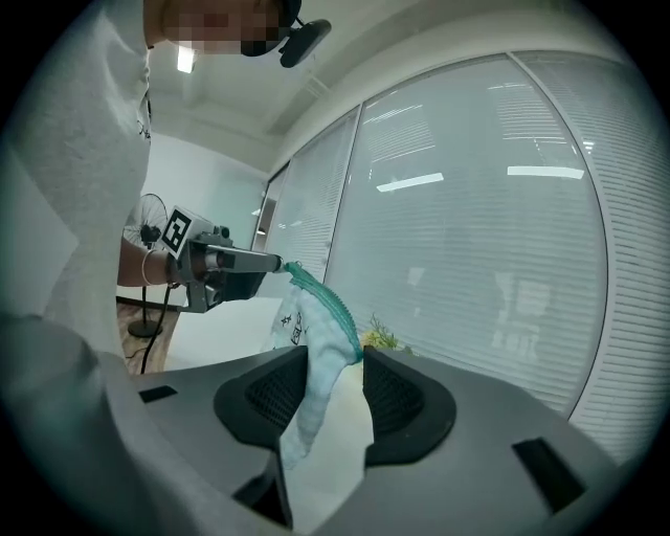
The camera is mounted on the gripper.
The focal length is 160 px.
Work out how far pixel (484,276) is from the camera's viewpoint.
~35.5 cm.
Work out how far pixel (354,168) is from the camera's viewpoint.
~81.9 cm.
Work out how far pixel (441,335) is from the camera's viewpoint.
~41.8 cm.
